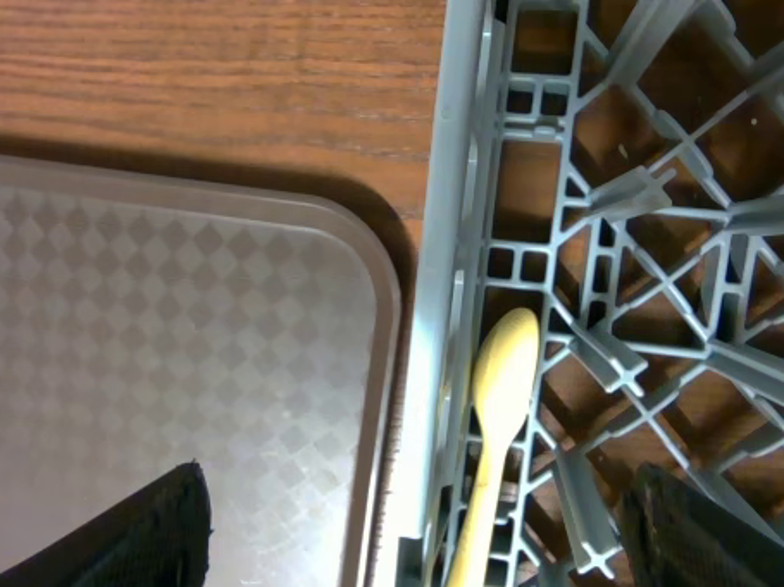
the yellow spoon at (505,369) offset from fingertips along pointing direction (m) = 0.114
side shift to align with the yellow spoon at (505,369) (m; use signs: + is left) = -0.036
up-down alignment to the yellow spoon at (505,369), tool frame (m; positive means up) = -0.040
